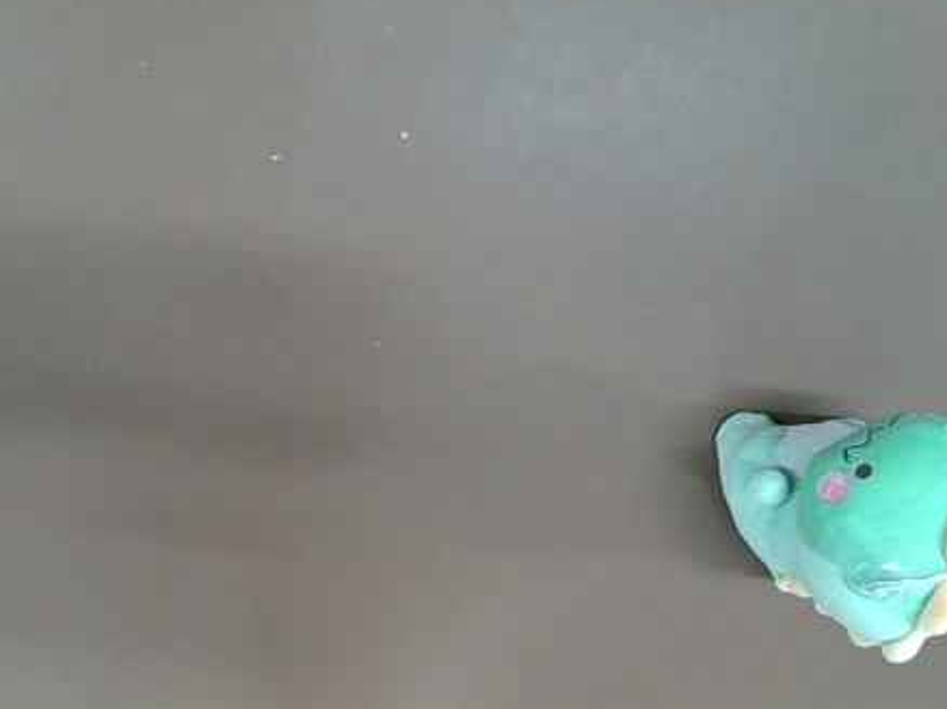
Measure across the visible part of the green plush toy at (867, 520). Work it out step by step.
Physical size ≈ 12.3 cm
Opposite edges: (867, 424), (867, 645)
Size in the image = 645 - 424 = 221 px
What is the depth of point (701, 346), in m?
0.563
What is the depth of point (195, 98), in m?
0.525
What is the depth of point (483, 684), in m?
0.662
